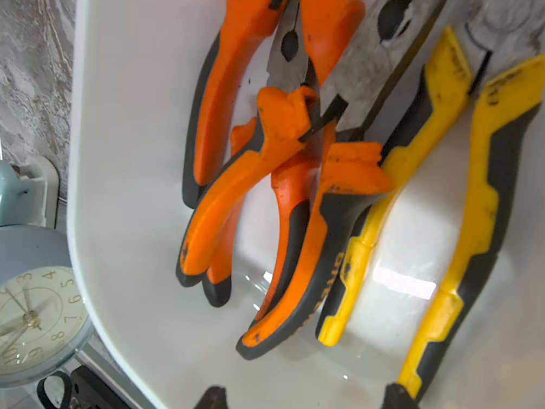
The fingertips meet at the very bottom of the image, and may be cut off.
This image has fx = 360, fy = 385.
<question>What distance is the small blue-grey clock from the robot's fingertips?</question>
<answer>Around 7.8 inches to the small blue-grey clock.</answer>
